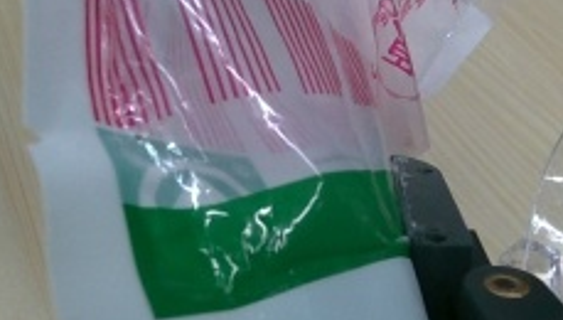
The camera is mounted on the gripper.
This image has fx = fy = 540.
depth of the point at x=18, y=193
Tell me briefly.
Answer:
Depth: 25.3 centimetres.
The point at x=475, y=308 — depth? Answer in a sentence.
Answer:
I'd estimate 6.8 centimetres.
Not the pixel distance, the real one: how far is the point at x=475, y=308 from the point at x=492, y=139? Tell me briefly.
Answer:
About 25.9 centimetres.
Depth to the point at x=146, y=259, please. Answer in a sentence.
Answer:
Its depth is about 7.1 centimetres.
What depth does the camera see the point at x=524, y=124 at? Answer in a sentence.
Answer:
I'd estimate 31.6 centimetres.
